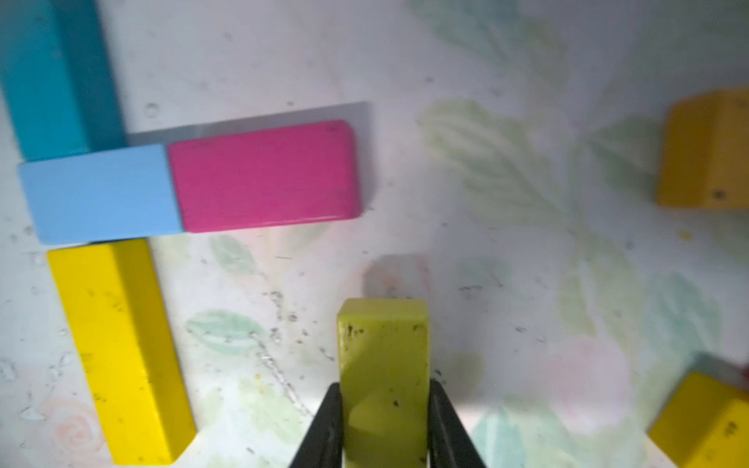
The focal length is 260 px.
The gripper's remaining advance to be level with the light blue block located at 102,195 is 1.0 in.
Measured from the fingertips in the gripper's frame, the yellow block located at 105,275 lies 4.1 in left, 1.3 in up and 0.7 in forward.
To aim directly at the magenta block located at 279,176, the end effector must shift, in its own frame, up.
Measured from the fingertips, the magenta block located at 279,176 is 3.1 in away.
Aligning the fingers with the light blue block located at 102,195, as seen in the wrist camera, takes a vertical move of 2.3 in up.
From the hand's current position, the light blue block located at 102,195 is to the left.
